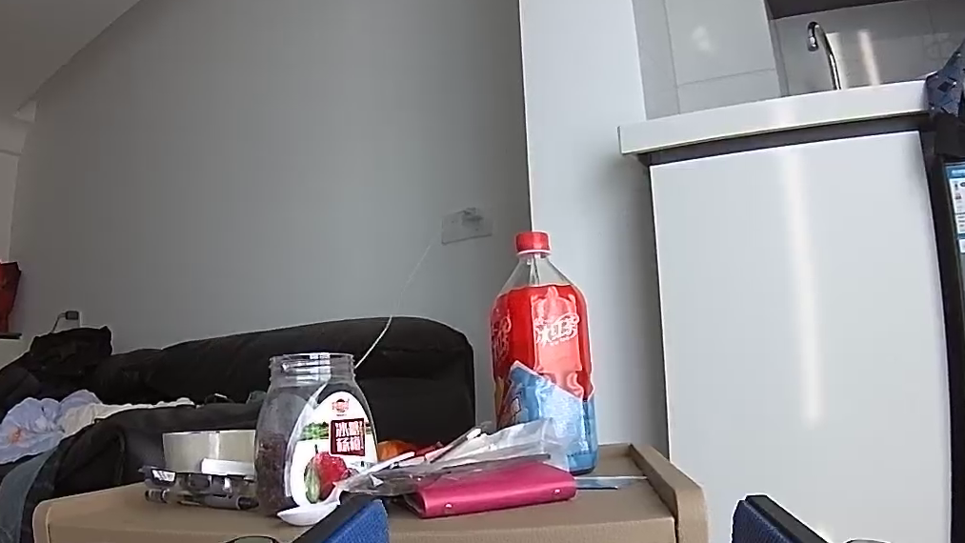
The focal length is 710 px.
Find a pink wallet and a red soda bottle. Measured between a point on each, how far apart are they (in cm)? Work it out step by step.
Pink wallet: at (522, 483), depth ≈ 45.0 cm
Red soda bottle: at (538, 328), depth ≈ 60.1 cm
Offset in the image plane ≈ 10.3 cm
Depth offset = 60.1 - 45.0 = 15.1 cm
Straight-line distance = √(offset in the image plane² + depth offset²) = √(10.3² + 15.1²) = 18.3 cm
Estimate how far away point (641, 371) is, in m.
1.30
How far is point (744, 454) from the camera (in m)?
1.11
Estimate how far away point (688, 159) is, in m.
1.15
